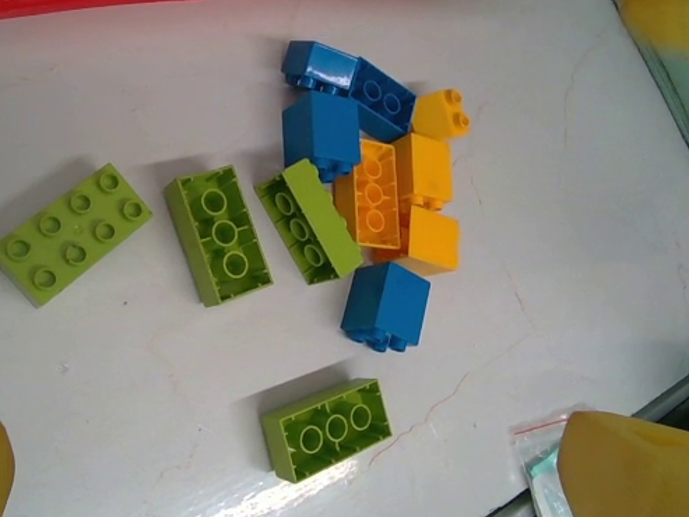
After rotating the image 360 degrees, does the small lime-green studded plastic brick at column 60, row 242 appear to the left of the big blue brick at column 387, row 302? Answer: yes
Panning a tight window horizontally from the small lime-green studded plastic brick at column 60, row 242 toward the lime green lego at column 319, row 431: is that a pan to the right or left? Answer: right
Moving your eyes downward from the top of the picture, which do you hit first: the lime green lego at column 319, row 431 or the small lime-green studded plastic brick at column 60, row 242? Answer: the small lime-green studded plastic brick
